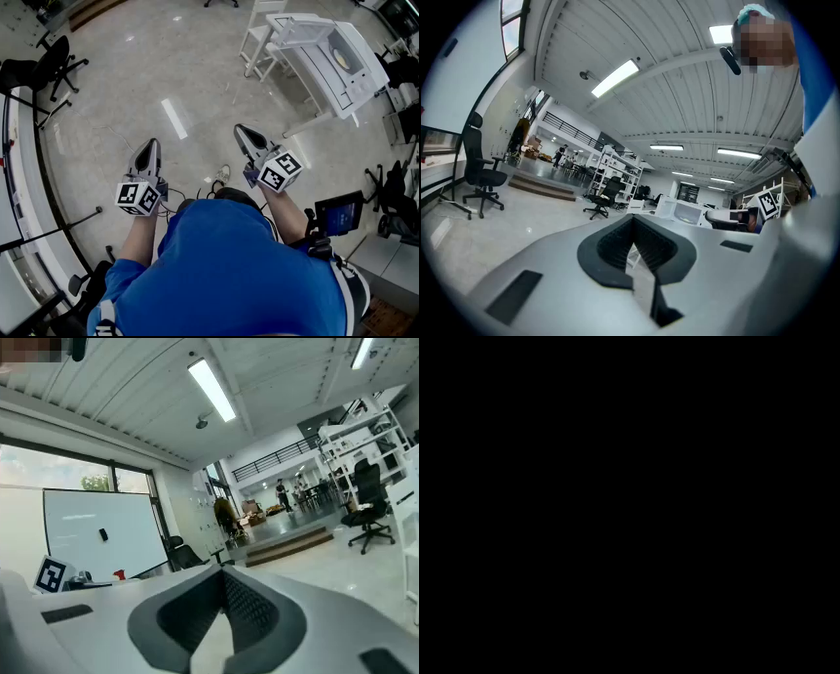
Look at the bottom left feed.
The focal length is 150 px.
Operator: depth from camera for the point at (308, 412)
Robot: around 2.72 meters
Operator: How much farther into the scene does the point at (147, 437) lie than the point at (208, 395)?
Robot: around 0.96 meters
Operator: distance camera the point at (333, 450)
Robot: around 2.23 meters
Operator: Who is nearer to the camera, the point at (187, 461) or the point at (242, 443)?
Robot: the point at (242, 443)
